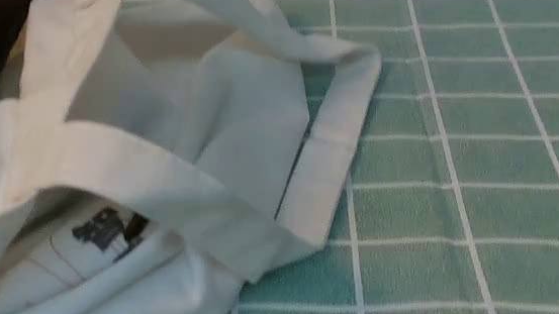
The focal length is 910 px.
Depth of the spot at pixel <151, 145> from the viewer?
approximately 0.294 meters
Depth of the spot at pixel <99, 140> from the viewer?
approximately 0.291 meters
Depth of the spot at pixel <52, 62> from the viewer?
approximately 0.329 meters
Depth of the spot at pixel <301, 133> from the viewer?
approximately 0.437 meters
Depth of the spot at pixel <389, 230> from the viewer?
approximately 0.385 meters
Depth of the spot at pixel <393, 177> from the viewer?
approximately 0.417 meters
